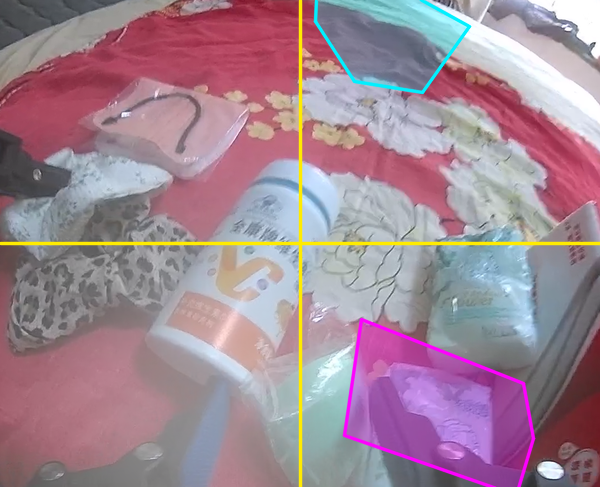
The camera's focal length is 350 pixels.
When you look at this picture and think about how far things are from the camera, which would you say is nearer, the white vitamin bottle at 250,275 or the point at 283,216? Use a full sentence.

Of the white vitamin bottle at 250,275 and the point at 283,216, the lower depth value goes to the white vitamin bottle at 250,275.

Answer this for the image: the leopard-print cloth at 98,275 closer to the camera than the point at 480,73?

Yes

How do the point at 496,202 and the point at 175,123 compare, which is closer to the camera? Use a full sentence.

In the depth comparison of the point at 496,202 and the point at 175,123, the closer one is the point at 175,123.

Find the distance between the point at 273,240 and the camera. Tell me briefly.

The scene depth at the point at 273,240 is 0.139 metres.

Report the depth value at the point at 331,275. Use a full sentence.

The picture puts the point at 331,275 at a depth of 0.179 metres.

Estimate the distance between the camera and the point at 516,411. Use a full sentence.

From the viewpoint of this photo, the point at 516,411 is 0.120 metres away.

